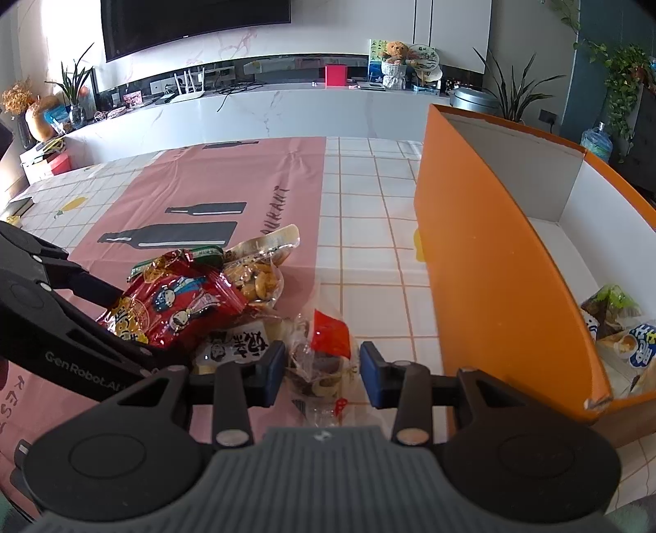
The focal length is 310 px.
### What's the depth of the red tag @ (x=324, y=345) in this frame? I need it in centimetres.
It's roughly 13.1 cm from the lens.

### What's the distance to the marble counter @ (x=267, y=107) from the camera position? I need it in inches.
Depth: 57.0 in.

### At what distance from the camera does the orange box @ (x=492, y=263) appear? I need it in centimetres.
That's 13.0 cm.

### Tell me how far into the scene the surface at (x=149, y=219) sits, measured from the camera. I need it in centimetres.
It's roughly 31.5 cm from the lens.

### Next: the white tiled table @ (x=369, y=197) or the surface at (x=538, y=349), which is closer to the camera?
The nearer one is the surface at (x=538, y=349).

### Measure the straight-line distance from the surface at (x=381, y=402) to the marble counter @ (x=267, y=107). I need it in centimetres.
I get 168.3 cm.

